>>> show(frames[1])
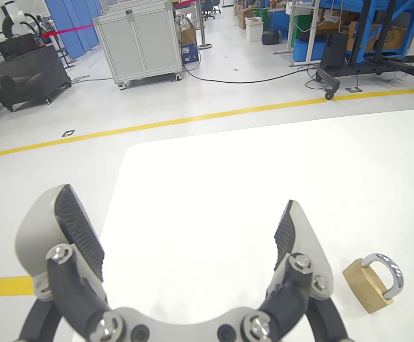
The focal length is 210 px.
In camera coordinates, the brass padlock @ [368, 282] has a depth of 19.5 cm.
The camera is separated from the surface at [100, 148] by 197.4 cm.
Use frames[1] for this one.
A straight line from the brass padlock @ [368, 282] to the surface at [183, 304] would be 18.9 cm long.
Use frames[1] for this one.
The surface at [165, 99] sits 267.7 cm from the camera.
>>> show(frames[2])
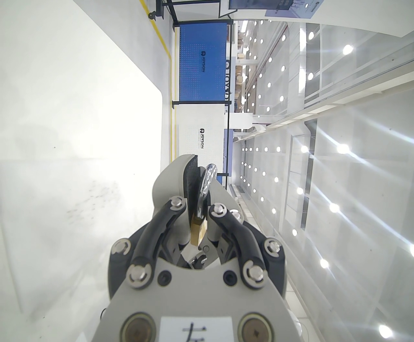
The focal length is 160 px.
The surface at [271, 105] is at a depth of 904.2 cm.
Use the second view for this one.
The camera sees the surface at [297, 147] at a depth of 758.0 cm.
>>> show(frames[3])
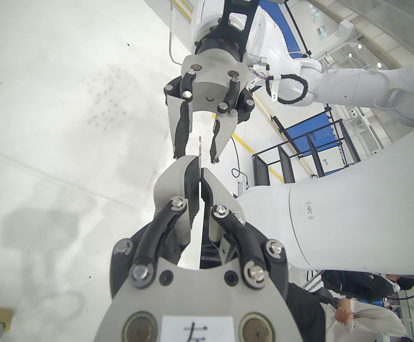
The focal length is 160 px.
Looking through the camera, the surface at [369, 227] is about 24.9 cm away.
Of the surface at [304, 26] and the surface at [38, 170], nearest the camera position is the surface at [38, 170].
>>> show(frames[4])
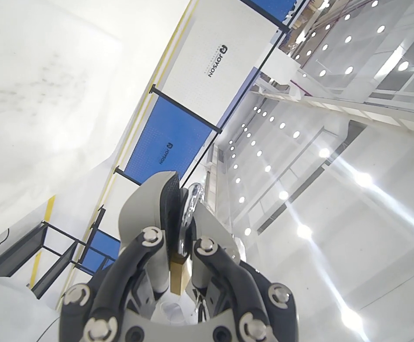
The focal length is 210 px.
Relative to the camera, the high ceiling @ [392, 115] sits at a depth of 688.5 cm.
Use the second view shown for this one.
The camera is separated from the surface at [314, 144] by 677.2 cm.
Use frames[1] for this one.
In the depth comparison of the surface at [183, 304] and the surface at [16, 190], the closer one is the surface at [183, 304].
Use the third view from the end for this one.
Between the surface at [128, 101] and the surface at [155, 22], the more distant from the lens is the surface at [155, 22].
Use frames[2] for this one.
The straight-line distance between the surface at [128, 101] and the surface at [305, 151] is 844.4 cm.
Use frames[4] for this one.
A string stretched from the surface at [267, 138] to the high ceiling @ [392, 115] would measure 499.4 cm.
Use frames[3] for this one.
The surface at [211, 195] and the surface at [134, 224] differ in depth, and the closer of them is the surface at [211, 195].
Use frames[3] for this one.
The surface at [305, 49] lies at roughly 253.3 cm from the camera.
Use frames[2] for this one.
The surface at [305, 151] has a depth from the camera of 711.1 cm.
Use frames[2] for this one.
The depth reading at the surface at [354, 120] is 530.0 cm.
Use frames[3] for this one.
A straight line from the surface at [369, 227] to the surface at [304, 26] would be 522.5 cm long.
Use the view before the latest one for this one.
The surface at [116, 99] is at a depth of 26.1 cm.
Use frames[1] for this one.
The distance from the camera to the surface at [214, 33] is 552.6 cm.
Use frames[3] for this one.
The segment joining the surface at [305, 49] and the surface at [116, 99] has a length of 361.0 cm.
